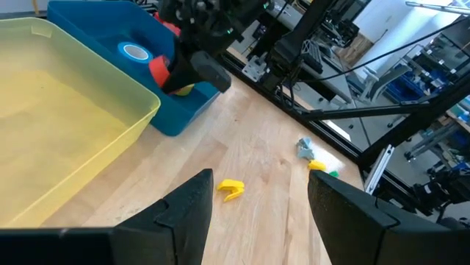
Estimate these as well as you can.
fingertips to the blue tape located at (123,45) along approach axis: 34.9 centimetres
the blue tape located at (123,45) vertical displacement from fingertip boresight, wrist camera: Up: 6.2 centimetres
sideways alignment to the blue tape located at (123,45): Left: 21.3 centimetres
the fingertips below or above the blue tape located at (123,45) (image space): Below
